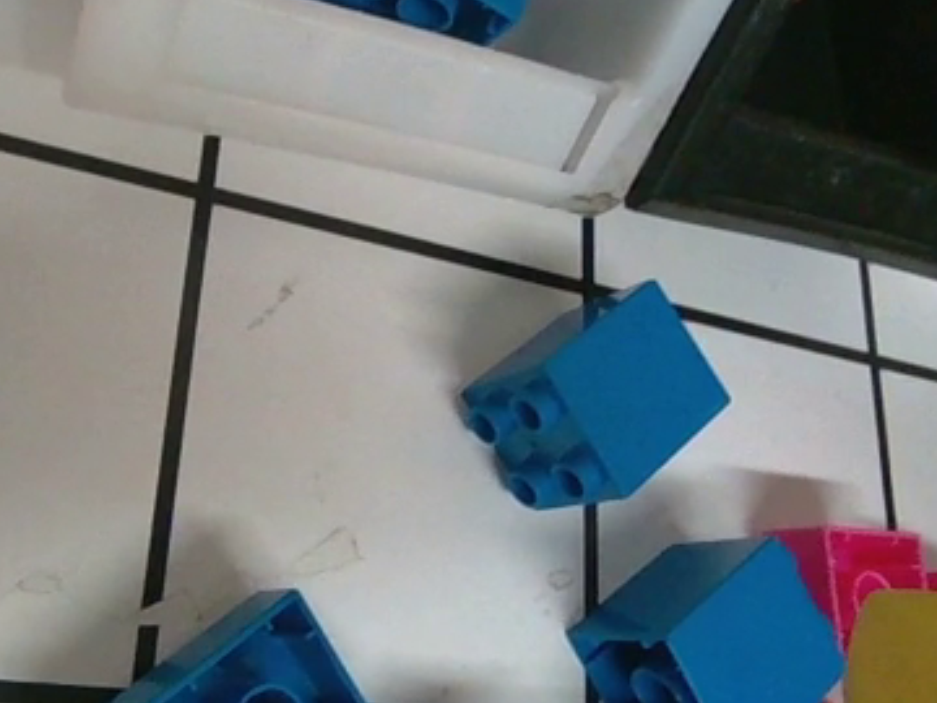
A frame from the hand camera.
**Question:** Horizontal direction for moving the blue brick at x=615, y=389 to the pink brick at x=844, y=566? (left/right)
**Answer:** right

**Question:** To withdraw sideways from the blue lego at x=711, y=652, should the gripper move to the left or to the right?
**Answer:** left

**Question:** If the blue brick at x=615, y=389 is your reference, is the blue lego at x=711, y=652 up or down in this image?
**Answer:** down

